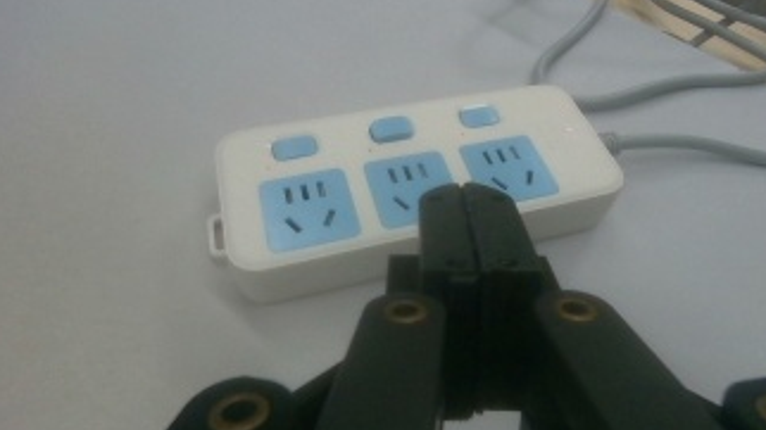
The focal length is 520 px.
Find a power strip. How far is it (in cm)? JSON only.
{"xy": [322, 179], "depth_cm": 20.8}
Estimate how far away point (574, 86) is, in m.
0.30
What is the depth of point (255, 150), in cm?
21.4
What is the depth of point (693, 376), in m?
0.20
